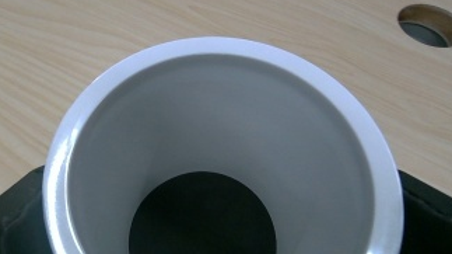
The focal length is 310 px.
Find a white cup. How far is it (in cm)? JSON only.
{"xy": [213, 104], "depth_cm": 9.4}
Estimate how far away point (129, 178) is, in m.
0.105
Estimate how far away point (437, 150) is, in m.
0.185
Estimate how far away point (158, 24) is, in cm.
23.9
